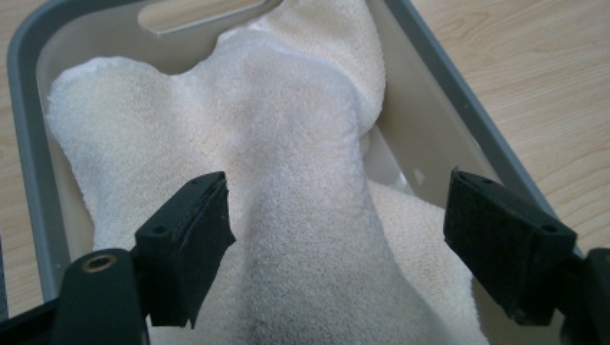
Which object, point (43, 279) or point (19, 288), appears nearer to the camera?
point (43, 279)

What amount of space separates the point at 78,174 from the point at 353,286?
0.123m

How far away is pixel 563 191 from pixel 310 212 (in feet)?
0.761

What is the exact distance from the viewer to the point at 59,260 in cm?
11.9

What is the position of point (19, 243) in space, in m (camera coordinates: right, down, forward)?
(-0.186, 0.046, 0.202)

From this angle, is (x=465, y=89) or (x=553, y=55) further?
(x=553, y=55)

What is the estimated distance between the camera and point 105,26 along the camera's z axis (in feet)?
0.567

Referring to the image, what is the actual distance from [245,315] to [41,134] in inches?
4.82

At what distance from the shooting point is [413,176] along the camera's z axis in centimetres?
21.1

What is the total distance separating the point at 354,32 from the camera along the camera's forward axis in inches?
7.36

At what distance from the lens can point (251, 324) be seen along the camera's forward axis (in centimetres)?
9.6

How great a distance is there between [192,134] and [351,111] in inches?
3.06

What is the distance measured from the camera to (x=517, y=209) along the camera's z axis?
0.073 meters

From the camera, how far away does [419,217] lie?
0.144m

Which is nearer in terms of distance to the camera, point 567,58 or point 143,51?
point 143,51

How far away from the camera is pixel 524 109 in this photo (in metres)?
0.251

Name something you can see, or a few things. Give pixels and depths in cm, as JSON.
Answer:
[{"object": "towel", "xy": [302, 187], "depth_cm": 10.0}]

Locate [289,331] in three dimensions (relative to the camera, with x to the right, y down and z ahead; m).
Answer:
(-0.004, 0.046, 0.090)
